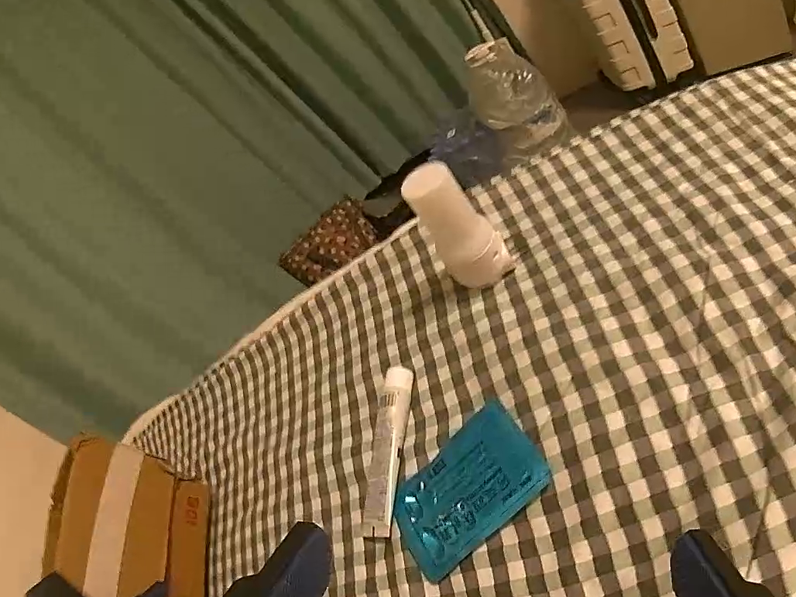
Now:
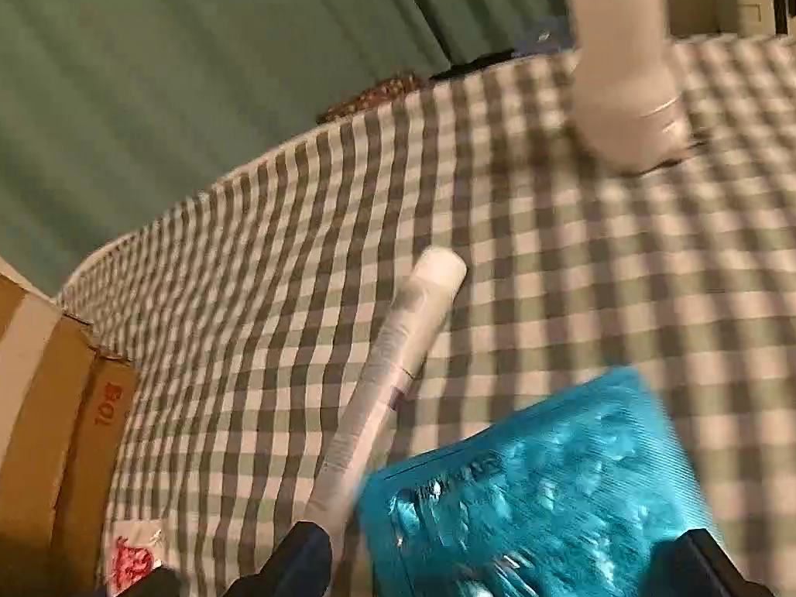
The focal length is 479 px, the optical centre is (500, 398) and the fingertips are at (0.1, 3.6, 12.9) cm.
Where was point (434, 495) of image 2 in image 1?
[421, 488]
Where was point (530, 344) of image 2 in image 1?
[451, 403]
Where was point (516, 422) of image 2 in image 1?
[451, 443]
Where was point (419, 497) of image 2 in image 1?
[415, 492]
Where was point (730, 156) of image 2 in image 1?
[539, 256]
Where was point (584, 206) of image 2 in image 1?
[464, 319]
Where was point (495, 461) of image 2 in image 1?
[444, 462]
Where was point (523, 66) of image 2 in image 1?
[415, 230]
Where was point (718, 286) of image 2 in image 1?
[534, 340]
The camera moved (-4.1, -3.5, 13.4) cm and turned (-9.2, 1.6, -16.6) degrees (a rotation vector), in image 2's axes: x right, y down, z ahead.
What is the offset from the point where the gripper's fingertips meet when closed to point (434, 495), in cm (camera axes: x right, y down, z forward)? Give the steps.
Match in image 1: (421, 488)
Lens distortion: small
Corrected for the turn = (421, 488) rotated by (9.2, -1.6, 16.6) degrees = (397, 383)
Shift in y = 383 − 495 = -112 px
Pixels from centre = 383 − 398 = -15 px
Depth = (focal length × move down − pixels from centre × move ahead) / shift = (479 × (-3.5) − (-15) × 13.4) / (-112) = (-1676.5 − (-201)) / (-112) = -1475.5 / (-112) = 13.2 cm
Right of the camera = (x − centre x) × depth / focal length = (434 − 500) × 13.2 / 479 = -1.8 cm
Down from the camera = (y − centre y) × depth / focal length = (495 − 398) × 13.2 / 479 = 2.7 cm
From the fingertips = (right, down, depth) − fingertips = (-1.8, 2.7, 13.2) − (0.1, 3.6, 12.9) = (-1.9, -0.9, 0.3) cm
Between the fingers? maybe
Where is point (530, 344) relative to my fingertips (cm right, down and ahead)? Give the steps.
Match in image 1: (451, 403)
Lens distortion: small
Corrected for the turn = (451, 403) rotated by (9.2, -1.6, 16.6) degrees = (449, 310)
Shift in x = 449 − 530 = -81 px
Pixels from centre = 449 − 500 = -51 px
Depth = (focal length × move right − pixels from centre × move ahead) / shift = (479 × (-4.1) − (-51) × 13.4) / (-81) = (-1963.9 − (-683.4)) / (-81) = -1280.5 / (-81) = 15.8 cm
Right of the camera = (x − centre x) × depth / focal length = (530 − 500) × 15.8 / 479 = 1.0 cm
Down from the camera = (y − centre y) × depth / focal length = (344 − 398) × 15.8 / 479 = -1.8 cm
From the fingertips = (right, down, depth) − fingertips = (1.0, -1.8, 15.8) − (0.1, 3.6, 12.9) = (0.9, -5.4, 2.9) cm
Between the fingers? no
